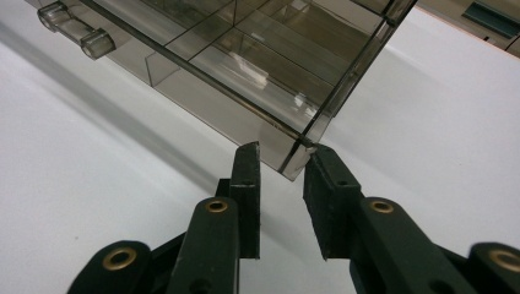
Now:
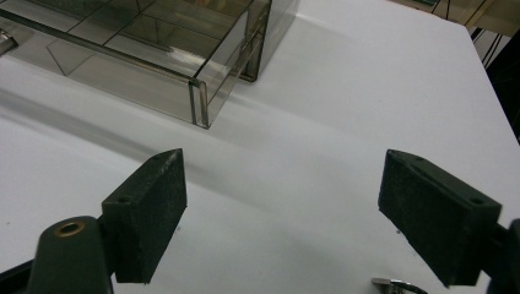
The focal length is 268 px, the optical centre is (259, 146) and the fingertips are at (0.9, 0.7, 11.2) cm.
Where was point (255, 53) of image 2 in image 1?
[346, 94]
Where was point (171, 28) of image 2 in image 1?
[252, 42]
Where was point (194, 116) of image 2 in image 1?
[283, 167]
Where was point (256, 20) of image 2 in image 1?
[362, 63]
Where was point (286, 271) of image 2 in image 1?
out of view
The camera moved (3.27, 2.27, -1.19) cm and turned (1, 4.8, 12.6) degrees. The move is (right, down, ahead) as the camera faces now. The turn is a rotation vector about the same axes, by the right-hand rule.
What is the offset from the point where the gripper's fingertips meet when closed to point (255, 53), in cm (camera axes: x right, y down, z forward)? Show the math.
In image 1: (346, 94)
Lens distortion: small
Without the rotation = (346, 94) rotated by (-1, -4.8, -12.6) degrees = (309, 85)
Shift in x = 309 - 255 = 54 px
Pixels from centre = 309 - 259 = 50 px
Depth = (focal length × move right - pixels from centre × move ahead) / shift = (268 × 3.27 - 50 × (-1.19)) / 54 = (876.36 - (-59.5)) / 54 = 935.86 / 54 = 17.3 cm
Right of the camera = (x - centre x) × depth / focal length = (255 - 259) × 17.3 / 268 = -0.3 cm
Down from the camera = (y - centre y) × depth / focal length = (53 - 146) × 17.3 / 268 = -6.0 cm
Offset = (right, down, depth) - fingertips = (-0.3, -6.0, 17.3) - (0.9, 0.7, 11.2) = (-1.2, -6.7, 6.1) cm
Would closing now pinch that exact spot? no
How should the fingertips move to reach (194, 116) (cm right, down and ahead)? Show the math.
In image 1: (283, 167)
Lens distortion: small
Without the rotation = (283, 167) rotated by (-1, -4.8, -12.6) degrees = (265, 168)
Shift in x = 265 - 194 = 71 px
Pixels from centre = 265 - 259 = 6 px
Depth = (focal length × move right - pixels from centre × move ahead) / shift = (268 × 3.27 - 6 × (-1.19)) / 71 = (876.36 - (-7.14)) / 71 = 883.5 / 71 = 12.4 cm
Right of the camera = (x - centre x) × depth / focal length = (194 - 259) × 12.4 / 268 = -3.0 cm
Down from the camera = (y - centre y) × depth / focal length = (116 - 146) × 12.4 / 268 = -1.4 cm
Offset = (right, down, depth) - fingertips = (-3.0, -1.4, 12.4) - (0.9, 0.7, 11.2) = (-3.9, -2.1, 1.2) cm
Would closing now pinch that exact spot? no
